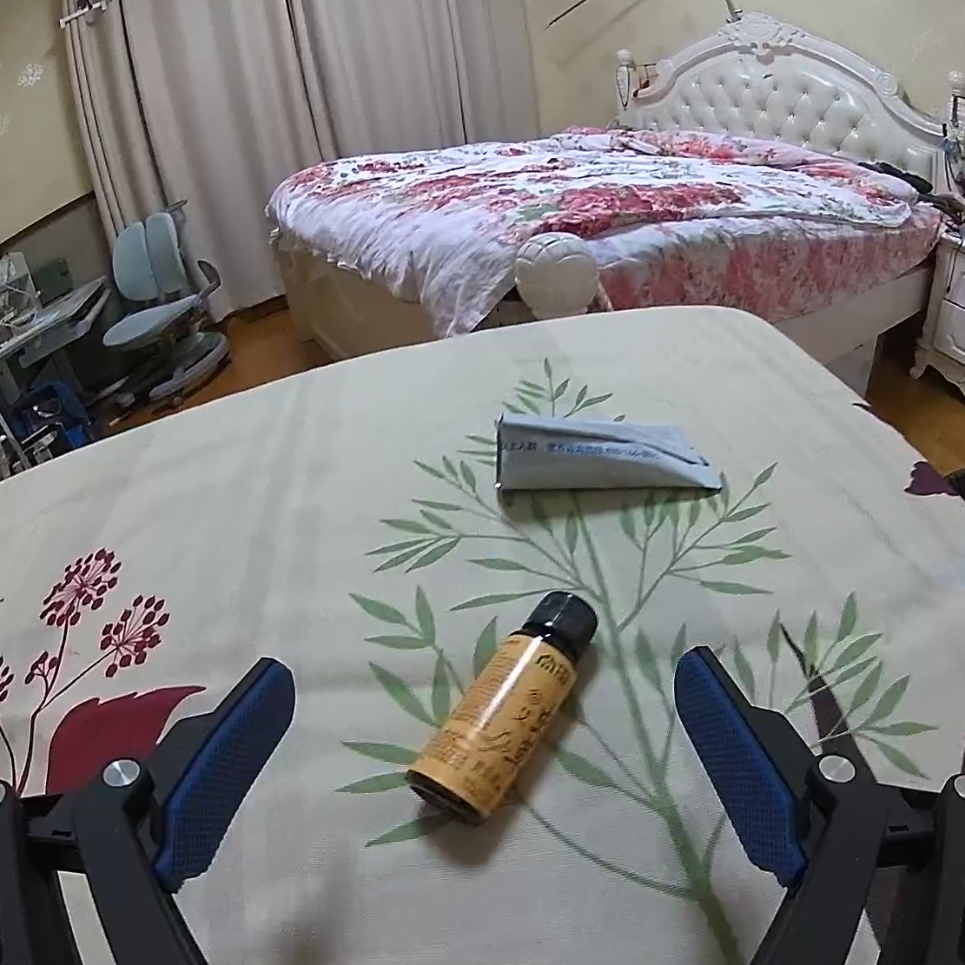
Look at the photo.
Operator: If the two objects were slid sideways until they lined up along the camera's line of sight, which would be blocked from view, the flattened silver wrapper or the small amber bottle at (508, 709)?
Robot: the flattened silver wrapper
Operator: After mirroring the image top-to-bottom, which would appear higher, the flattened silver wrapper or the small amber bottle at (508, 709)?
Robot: the small amber bottle
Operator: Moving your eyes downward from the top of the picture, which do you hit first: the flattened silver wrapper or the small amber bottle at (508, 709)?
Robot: the flattened silver wrapper
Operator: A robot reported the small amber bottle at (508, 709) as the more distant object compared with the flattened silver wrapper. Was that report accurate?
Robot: no
